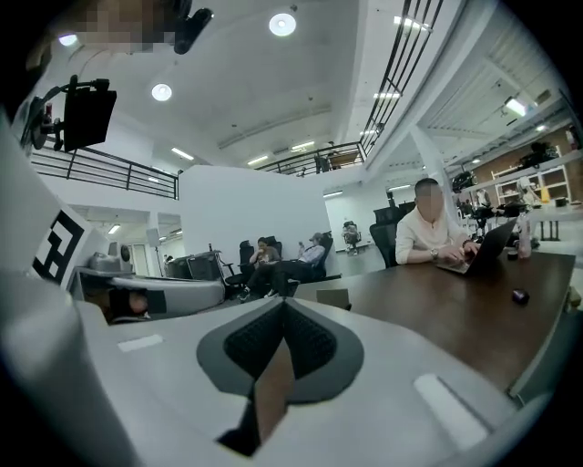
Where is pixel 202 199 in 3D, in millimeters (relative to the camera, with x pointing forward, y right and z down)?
(3182, -2264, -812)

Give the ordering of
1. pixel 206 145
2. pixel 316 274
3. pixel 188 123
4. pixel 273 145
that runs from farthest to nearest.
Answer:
1. pixel 273 145
2. pixel 206 145
3. pixel 188 123
4. pixel 316 274

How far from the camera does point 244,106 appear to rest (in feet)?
12.943

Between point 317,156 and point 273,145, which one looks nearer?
point 317,156

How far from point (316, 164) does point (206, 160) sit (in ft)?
15.580

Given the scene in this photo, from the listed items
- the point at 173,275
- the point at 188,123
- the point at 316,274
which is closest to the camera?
the point at 316,274

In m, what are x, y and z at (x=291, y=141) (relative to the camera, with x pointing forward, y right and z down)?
(6.385, 0.087, -4.565)

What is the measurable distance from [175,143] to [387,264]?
22.416 ft

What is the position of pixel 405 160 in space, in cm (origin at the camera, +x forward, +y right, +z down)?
(319.5, 350.0, -211.2)

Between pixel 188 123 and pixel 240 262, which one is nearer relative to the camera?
pixel 240 262

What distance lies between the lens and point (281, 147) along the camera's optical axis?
6657 mm

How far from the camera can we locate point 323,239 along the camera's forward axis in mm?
2329

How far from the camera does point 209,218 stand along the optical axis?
3105 mm

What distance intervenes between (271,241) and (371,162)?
3.424 metres

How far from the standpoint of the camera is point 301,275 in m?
1.970

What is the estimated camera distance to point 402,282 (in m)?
0.513

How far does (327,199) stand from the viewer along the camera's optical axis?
16.384ft

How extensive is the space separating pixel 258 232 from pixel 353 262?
9.093 ft

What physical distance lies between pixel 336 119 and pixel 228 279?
22.504ft

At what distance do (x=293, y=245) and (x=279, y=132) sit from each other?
562.9 centimetres

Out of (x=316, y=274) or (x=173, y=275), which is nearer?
(x=316, y=274)

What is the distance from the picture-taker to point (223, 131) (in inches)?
194.11

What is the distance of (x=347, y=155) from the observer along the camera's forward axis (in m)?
4.012
